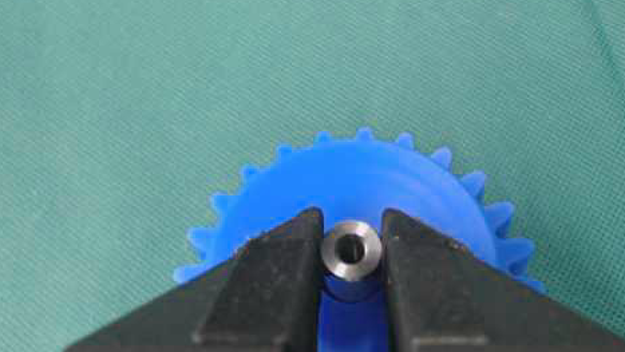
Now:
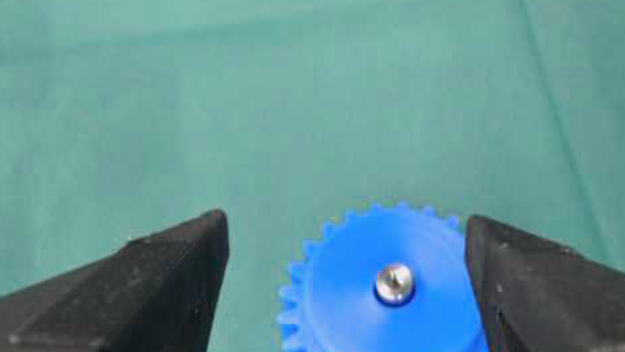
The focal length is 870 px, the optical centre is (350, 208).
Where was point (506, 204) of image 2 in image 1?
[518, 126]
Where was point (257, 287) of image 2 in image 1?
[156, 257]
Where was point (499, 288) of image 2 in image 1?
on the gripper
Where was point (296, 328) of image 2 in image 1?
hidden
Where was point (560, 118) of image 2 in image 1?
[591, 2]
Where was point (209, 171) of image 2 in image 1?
[88, 90]
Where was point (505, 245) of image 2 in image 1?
on the gripper
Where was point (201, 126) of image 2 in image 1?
[77, 25]
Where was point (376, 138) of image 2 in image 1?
[329, 36]
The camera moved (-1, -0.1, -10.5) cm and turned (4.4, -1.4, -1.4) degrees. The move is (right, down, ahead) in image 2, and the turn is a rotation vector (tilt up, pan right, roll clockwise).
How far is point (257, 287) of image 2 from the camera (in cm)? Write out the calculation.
In image 1: (156, 257)
Lens distortion: small
Corrected for the turn = (156, 257) rotated by (-4.4, 1.4, 1.4) degrees = (175, 319)
Parallax in x = 175 - 257 = -82 px
Pixels from centre = 175 - 350 = -175 px
Depth = (focal length * move right - pixels from centre * move ahead) / parallax = (870 * (-1) - (-175) * (-10.5)) / (-82) = (-870 - 1837.5) / (-82) = -2707.5 / (-82) = 33.0 cm
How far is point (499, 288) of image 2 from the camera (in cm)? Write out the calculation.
In image 1: it moves with the camera, so can't triangulate
Estimated depth: about 13.4 cm
